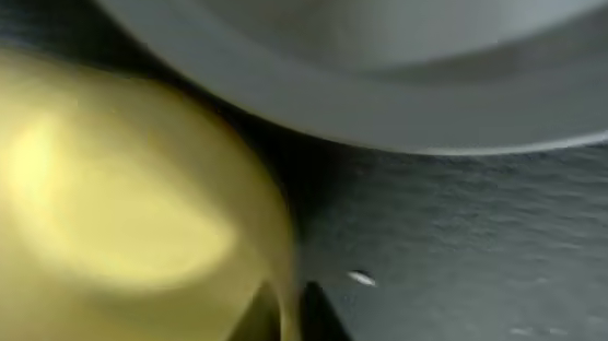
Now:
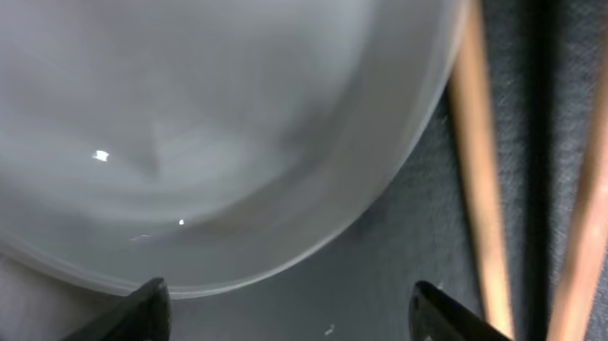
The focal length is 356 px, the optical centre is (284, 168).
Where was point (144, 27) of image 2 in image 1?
out of view
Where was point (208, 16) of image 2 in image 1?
out of view
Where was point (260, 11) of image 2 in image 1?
out of view
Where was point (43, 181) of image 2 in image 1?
out of view
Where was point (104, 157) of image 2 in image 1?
out of view
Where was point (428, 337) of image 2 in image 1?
on the gripper
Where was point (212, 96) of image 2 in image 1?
out of view
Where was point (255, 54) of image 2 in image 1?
out of view
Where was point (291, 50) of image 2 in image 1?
out of view
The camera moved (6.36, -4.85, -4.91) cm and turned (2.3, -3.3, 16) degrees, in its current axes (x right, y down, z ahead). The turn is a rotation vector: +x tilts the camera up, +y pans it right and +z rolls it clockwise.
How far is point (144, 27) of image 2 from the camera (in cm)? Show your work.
Same point in image 1: out of view, so can't triangulate
Estimated depth ≈ 10.7 cm
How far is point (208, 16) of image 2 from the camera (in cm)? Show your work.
Same point in image 1: out of view, so can't triangulate
Estimated depth ≈ 10.1 cm
